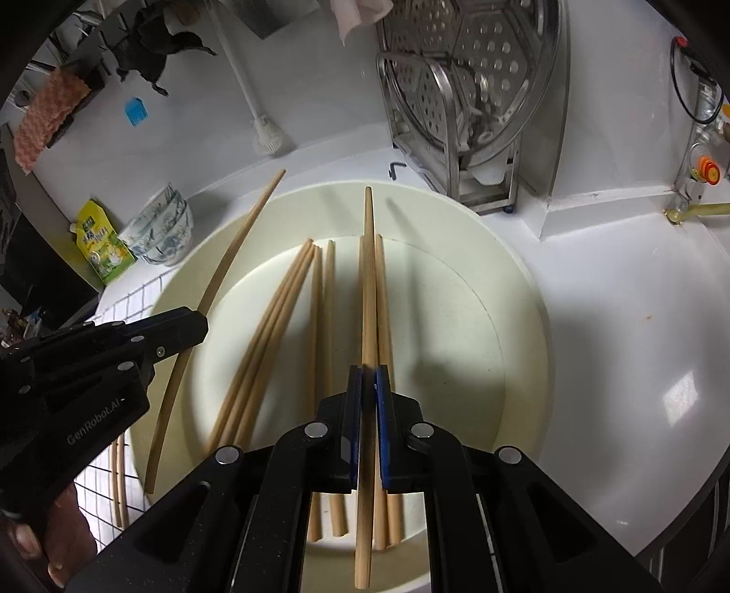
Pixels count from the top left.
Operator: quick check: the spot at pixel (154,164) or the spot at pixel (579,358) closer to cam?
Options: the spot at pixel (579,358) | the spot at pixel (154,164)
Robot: the spot at pixel (579,358)
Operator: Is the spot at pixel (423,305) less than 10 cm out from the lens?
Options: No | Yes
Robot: No
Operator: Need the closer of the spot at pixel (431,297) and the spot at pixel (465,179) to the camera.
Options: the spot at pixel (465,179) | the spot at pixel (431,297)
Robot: the spot at pixel (431,297)
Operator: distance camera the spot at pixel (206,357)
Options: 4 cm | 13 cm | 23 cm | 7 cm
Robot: 23 cm
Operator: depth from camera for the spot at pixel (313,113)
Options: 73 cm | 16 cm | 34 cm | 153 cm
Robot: 34 cm
